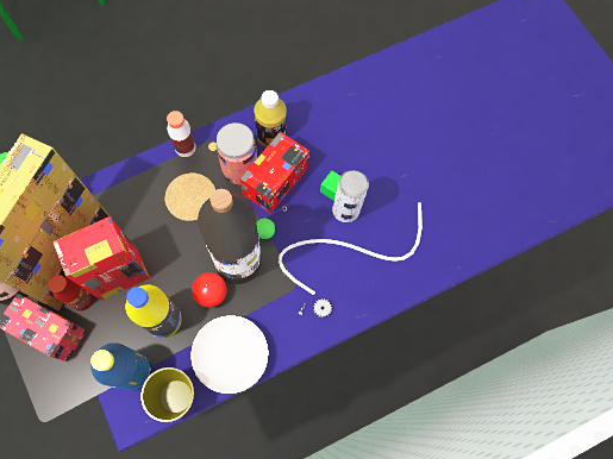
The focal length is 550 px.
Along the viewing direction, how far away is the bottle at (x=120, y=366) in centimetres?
Looks like 83.2 centimetres.
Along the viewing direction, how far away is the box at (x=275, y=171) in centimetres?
Looks like 103.6 centimetres.
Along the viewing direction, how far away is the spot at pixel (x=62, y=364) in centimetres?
Looks like 97.4 centimetres.
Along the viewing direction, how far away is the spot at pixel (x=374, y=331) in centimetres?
Looks like 196.2 centimetres.
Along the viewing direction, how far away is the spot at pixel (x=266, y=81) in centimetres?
Looks like 229.2 centimetres.
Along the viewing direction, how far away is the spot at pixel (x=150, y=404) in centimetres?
Looks like 90.6 centimetres.
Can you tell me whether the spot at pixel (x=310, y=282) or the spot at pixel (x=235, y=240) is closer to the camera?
The spot at pixel (x=235, y=240).
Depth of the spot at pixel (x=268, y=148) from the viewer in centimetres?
It's roughly 105.2 centimetres from the lens.
